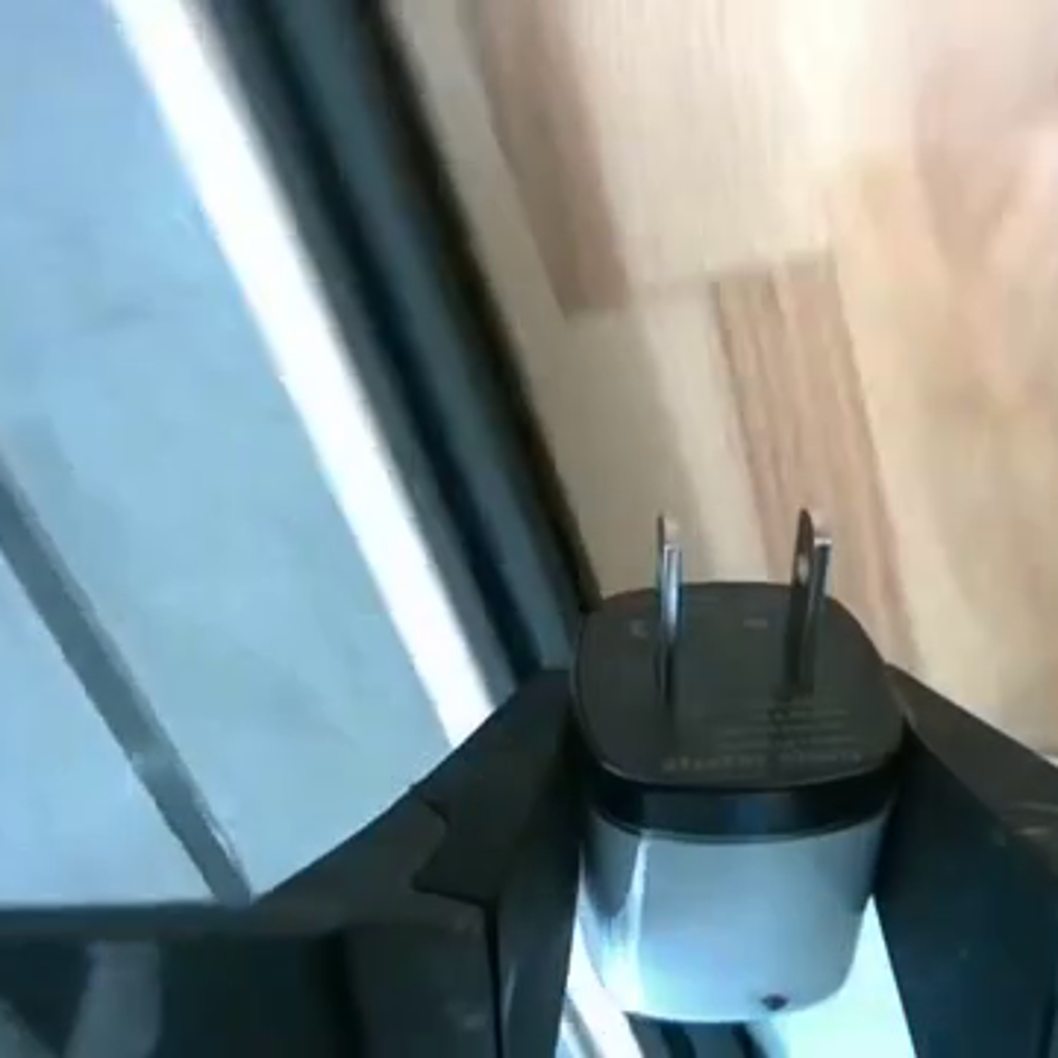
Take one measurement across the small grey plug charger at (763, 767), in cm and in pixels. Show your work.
Physical size: about 2.5 cm
Endpoints: (586, 774), (892, 762)
Apparent size = sqrt((892 - 586)^2 + (774 - 762)^2) = 306 px
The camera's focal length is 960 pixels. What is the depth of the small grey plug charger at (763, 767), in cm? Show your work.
Depth = focal length * physical size / apparent size = 960 * 2.5 / 306 = 7.8 cm
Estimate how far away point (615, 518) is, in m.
0.161
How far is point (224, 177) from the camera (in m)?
0.133
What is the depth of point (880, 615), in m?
0.159
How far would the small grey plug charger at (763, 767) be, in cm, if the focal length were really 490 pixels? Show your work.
Depth = focal length * physical size / apparent size = 490 * 2.5 / 306 = 4.0 cm
